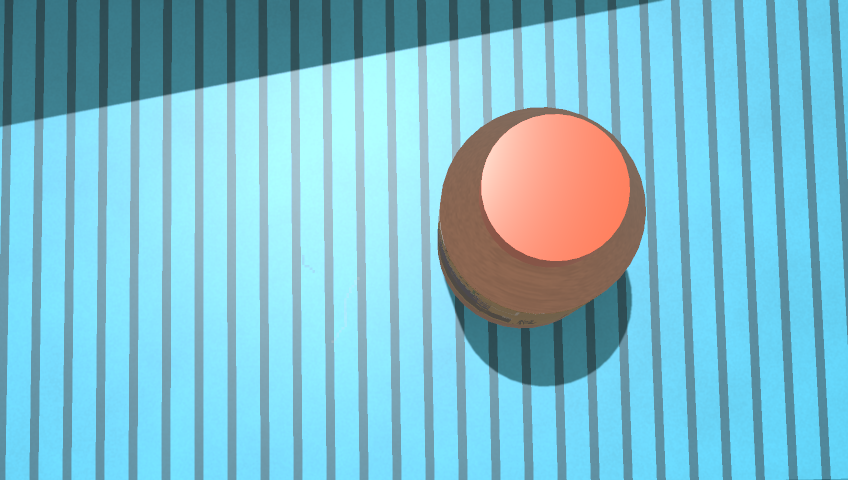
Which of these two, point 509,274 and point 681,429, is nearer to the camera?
point 509,274

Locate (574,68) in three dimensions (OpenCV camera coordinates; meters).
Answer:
(0.041, -0.047, 0.389)

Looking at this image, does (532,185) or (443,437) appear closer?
(532,185)

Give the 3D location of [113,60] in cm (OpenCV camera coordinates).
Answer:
(-8.5, -4.9, 39.0)

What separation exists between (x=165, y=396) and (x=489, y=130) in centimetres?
12.5

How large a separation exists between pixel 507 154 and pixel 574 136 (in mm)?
14

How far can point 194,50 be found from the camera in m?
0.390

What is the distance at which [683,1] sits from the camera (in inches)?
15.41

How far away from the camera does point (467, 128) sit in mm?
387

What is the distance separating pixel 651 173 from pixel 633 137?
0.011 meters

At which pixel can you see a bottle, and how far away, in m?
[538, 216], 0.285 m

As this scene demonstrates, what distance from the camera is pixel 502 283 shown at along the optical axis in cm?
30.8

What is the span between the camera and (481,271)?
1.014 feet

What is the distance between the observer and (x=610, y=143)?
0.287 metres

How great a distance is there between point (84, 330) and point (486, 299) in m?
0.120

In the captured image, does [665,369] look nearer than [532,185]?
No

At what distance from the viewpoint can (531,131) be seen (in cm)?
28.7

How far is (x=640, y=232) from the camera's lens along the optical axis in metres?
0.314
